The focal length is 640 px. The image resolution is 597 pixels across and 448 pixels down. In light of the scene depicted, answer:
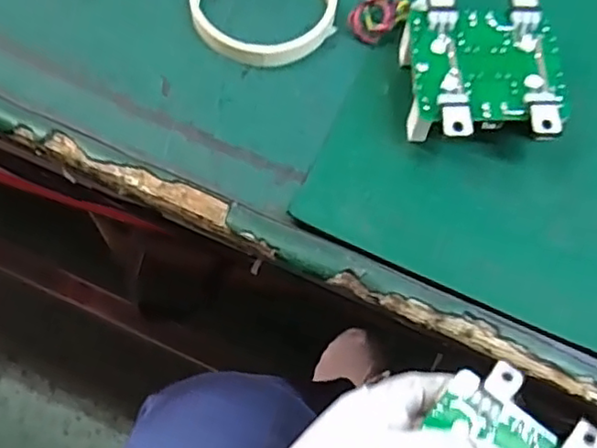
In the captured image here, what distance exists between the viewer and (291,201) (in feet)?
1.18

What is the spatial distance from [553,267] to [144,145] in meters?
0.24

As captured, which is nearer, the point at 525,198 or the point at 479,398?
the point at 479,398

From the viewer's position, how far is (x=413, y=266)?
1.132ft

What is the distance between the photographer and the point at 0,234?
1.53m

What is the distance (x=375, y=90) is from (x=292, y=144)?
0.06 meters

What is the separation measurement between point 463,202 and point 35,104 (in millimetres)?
251

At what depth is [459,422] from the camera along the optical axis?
302 mm

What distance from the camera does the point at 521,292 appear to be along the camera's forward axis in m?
0.34

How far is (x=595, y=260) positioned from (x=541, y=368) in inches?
2.74

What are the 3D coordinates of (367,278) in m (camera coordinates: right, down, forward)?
(0.038, 0.031, 0.347)

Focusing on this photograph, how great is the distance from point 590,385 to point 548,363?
0.080 ft

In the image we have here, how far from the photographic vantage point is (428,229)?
0.36 meters

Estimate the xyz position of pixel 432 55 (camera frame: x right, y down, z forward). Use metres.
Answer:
(0.075, -0.092, 0.375)

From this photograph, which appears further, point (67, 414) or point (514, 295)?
point (67, 414)

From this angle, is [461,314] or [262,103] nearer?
[461,314]

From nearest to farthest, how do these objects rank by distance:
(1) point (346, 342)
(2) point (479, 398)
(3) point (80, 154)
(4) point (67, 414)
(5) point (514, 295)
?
(2) point (479, 398) → (5) point (514, 295) → (3) point (80, 154) → (1) point (346, 342) → (4) point (67, 414)

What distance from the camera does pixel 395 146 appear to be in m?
0.38

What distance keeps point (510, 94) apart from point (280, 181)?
136 millimetres

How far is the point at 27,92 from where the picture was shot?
15.10 inches

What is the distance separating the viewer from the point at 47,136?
37.6 centimetres

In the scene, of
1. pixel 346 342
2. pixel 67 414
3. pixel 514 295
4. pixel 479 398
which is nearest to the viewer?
pixel 479 398

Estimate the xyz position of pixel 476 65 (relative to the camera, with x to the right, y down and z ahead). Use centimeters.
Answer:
(10.0, -8.6, 37.5)
